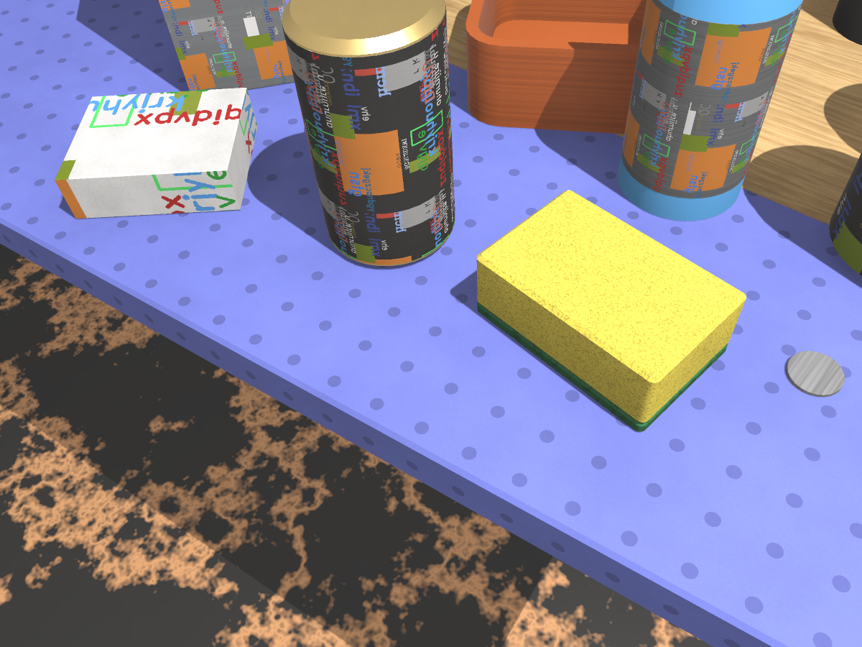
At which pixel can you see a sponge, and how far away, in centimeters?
(607, 306), 30.6 centimeters

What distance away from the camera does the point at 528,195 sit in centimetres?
40.7

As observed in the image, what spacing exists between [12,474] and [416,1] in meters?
1.02

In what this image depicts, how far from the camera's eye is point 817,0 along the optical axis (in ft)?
1.68

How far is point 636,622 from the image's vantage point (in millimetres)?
895

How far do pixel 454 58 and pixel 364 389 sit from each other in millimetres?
260

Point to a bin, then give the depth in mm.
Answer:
(553,68), 411 mm

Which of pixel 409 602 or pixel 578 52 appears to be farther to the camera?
pixel 409 602

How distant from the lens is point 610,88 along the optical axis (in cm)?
41.4

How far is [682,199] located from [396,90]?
0.526 ft

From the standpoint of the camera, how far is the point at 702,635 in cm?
28.3

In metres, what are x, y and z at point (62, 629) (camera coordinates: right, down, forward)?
(-0.446, 0.370, 0.928)

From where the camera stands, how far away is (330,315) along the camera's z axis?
361 mm

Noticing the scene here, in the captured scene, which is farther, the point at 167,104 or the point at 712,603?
the point at 167,104

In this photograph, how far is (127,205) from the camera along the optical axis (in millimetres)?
408

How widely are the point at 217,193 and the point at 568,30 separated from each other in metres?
0.26

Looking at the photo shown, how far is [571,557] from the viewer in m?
0.30

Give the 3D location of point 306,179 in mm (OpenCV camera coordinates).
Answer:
(-69, -80, 426)

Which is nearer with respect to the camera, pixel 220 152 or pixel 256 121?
pixel 220 152
